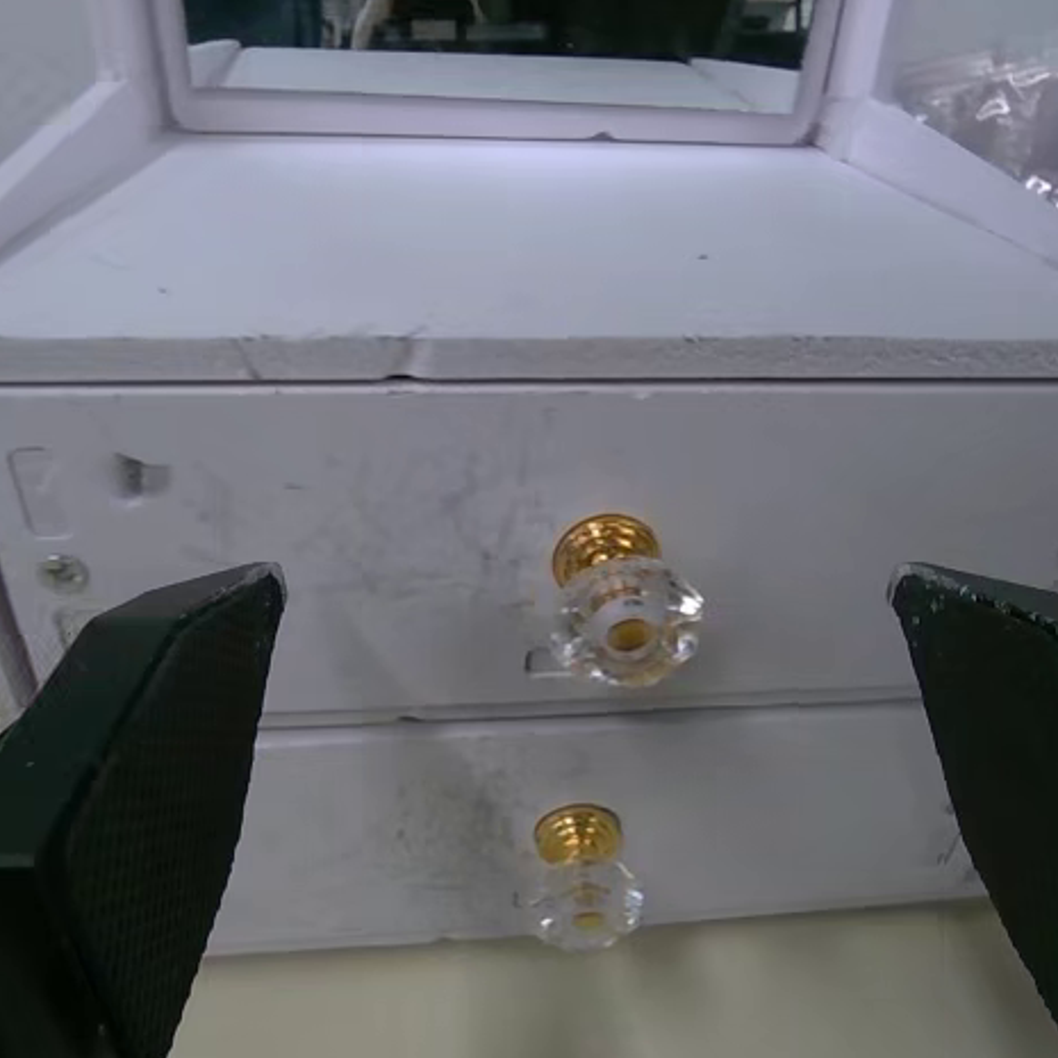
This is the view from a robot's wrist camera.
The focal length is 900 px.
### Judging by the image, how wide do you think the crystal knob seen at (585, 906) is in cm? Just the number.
1.5

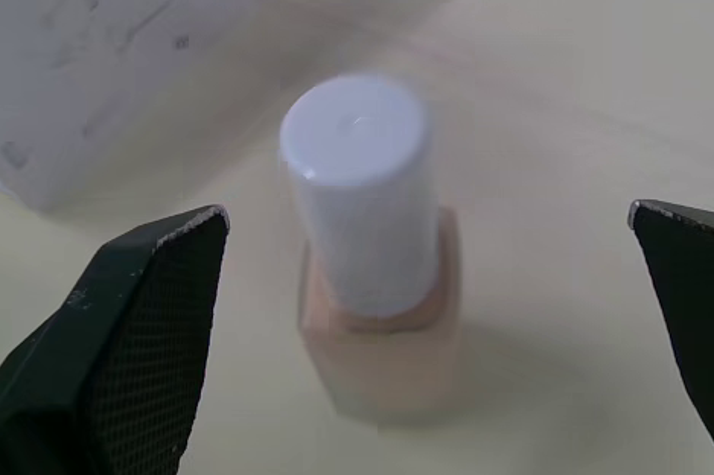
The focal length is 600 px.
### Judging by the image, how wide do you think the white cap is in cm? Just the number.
2.2

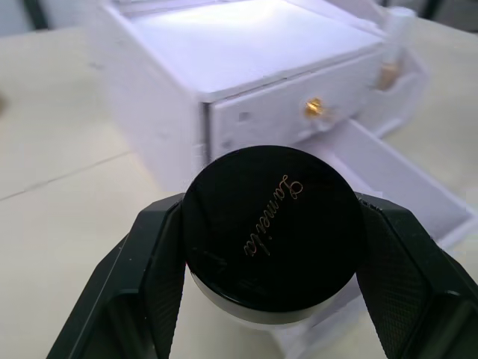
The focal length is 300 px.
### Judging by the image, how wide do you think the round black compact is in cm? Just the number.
4.7

